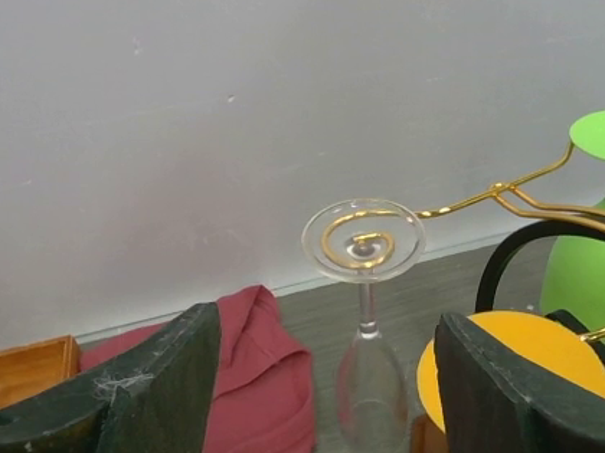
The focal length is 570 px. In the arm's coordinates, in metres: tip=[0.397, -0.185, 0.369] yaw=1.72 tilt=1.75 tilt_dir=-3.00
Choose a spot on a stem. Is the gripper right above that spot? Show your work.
Stem: at (368, 302)
Going straight down, the gripper lands: below the picture
Error right in the picture ≈ 0.017 m
Error up in the picture ≈ 0.145 m
Picture right, in the arm's axes = (cos(yaw), sin(yaw)) = (cos(1.72), sin(1.72)) = (-0.149, 0.989)
Picture up, in the arm's axes = (-sin(yaw), cos(yaw)) = (-0.989, -0.149)
Move = error right · picture right + error up · picture up = 0.017 · (-0.149, 0.989) + 0.145 · (-0.989, -0.149) = (-0.146, -0.005) m
Goal = tip + move = (0.397, -0.185) + (-0.146, -0.005) = (0.251, -0.190) m
Length of the move = √((-0.146)² + (-0.005)²) = 0.146 m
Lined up (within 0.02 m)? 0.146 ≥ 0.02, so no
